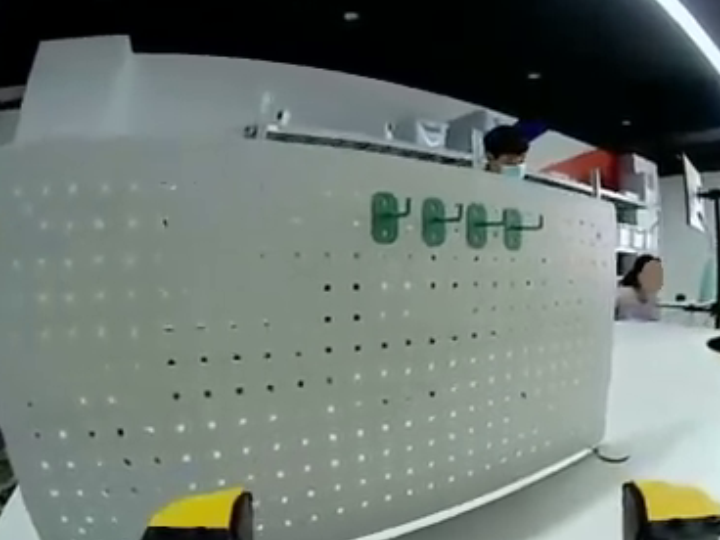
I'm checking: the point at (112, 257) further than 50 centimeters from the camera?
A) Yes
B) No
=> B
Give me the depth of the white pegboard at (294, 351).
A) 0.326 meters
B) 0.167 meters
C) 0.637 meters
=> A
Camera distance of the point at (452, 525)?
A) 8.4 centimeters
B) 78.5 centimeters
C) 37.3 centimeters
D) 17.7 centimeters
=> C
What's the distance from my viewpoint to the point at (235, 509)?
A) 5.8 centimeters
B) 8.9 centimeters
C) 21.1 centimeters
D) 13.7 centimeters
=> B
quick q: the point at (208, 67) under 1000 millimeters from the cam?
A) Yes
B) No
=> B
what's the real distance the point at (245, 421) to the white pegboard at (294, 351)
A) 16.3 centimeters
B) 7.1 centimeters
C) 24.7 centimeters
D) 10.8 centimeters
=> B
